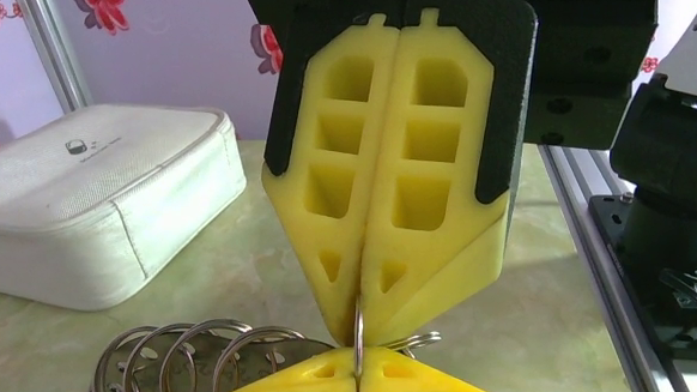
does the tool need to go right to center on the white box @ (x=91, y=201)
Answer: No.
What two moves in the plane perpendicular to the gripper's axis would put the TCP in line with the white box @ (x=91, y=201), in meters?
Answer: 0.22 to the left and 0.12 down
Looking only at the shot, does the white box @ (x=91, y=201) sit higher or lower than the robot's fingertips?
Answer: Higher.
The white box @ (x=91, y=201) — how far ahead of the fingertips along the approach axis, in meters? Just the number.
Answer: 0.26
